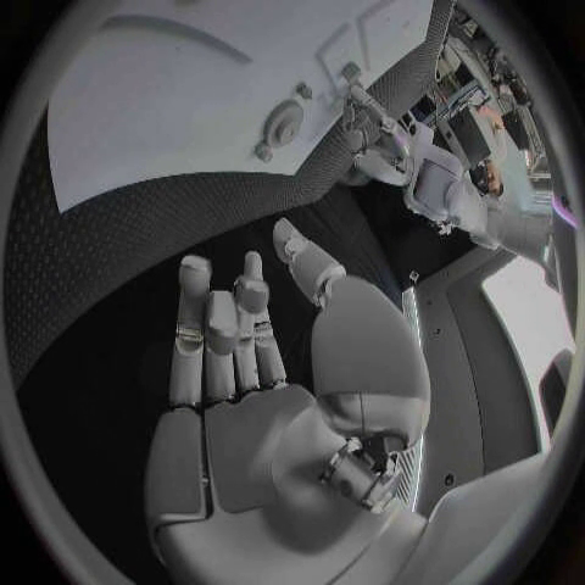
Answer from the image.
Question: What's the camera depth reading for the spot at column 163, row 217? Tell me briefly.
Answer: Maybe 163 mm.

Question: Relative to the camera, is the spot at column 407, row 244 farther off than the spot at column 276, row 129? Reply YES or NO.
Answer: YES

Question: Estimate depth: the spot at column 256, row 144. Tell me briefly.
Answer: 184 mm, roughly.

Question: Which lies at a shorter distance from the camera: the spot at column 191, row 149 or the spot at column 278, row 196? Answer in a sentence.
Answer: The closer one is the spot at column 191, row 149.

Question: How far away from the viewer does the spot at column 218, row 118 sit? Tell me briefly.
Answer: Roughly 116 mm.

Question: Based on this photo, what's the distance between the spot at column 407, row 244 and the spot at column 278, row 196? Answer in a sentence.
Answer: I'd say 3970 mm.

